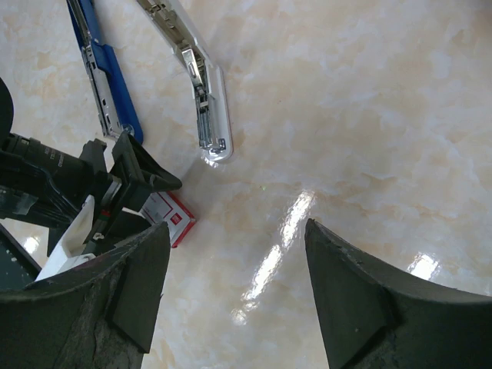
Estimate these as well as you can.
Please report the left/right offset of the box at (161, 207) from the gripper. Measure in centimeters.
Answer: 8 centimeters left, roughly.
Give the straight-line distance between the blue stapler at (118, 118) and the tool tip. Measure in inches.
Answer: About 11 inches from the blue stapler at (118, 118).
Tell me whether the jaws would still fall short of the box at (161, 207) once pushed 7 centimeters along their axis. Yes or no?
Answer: Yes.
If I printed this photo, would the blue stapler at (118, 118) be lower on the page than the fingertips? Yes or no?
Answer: No.
